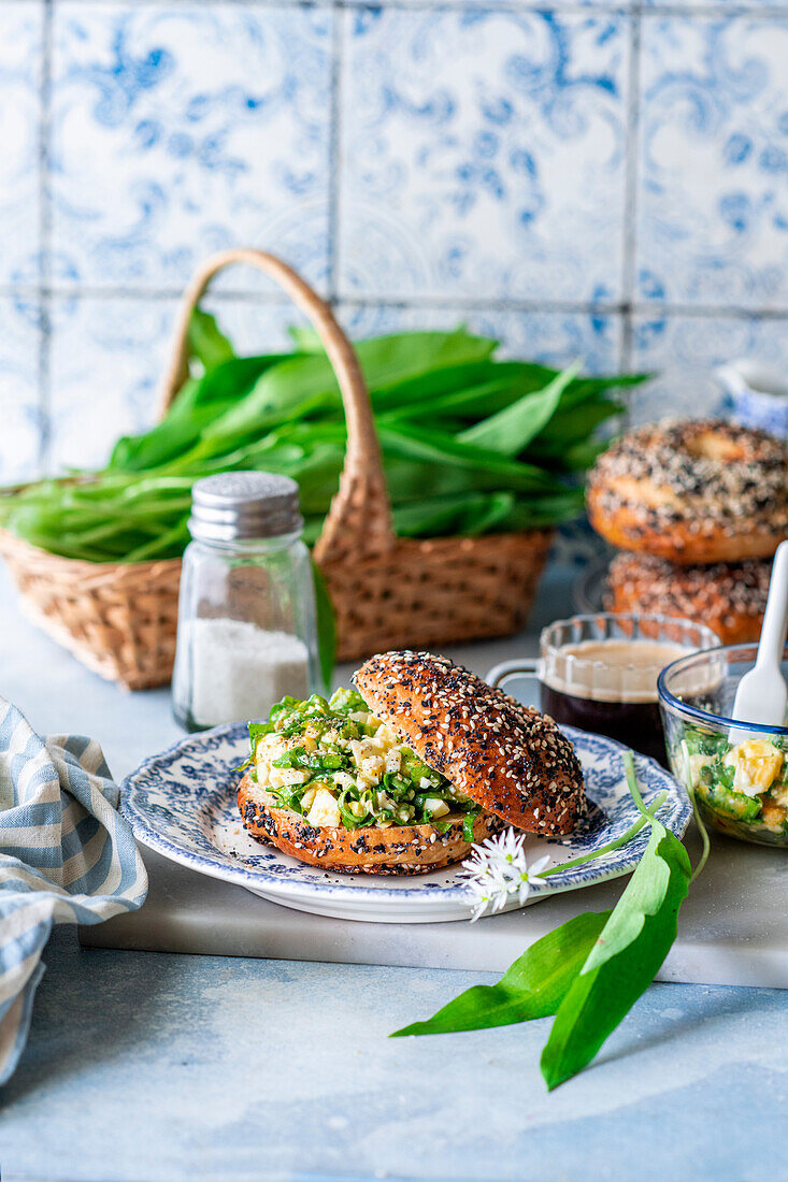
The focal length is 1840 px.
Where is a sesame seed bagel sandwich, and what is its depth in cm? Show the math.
Position in the image: (406, 770)
Edges: (240, 782), (576, 759)
Size in pixels = √((576 − 240)² + (782 − 759)²) = 337 px
Actual size ≈ 13.0 cm
Distance = focal length × actual size ÷ size in pixels = 1840 × 13.0 ÷ 337 = 71.0 cm
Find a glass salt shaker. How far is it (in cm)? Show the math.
Position in the image: (244, 602)
Edges: (234, 720), (254, 472)
Size in pixels = √((254 − 234)² + (720 − 472)²) = 249 px
Actual size ≈ 11.9 cm
Distance = focal length × actual size ÷ size in pixels = 1840 × 11.9 ÷ 249 = 87.9 cm
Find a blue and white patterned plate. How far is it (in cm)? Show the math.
Position in the image: (225, 847)
Edges: (135, 827), (679, 832)
Size in pixels = √((679 − 135)² + (832 − 827)²) = 544 px
Actual size ≈ 21.6 cm
Distance = focal length × actual size ÷ size in pixels = 1840 × 21.6 ÷ 544 = 73.1 cm
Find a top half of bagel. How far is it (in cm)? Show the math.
Position in the image: (478, 739)
Edges: (367, 661), (583, 815)
Size in pixels = √((583 − 367)² + (815 − 661)²) = 265 px
Actual size ≈ 10.3 cm
Distance = focal length × actual size ÷ size in pixels = 1840 × 10.3 ÷ 265 = 71.5 cm
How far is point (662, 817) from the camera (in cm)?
72.7
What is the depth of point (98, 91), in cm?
118.6
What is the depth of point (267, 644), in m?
0.885
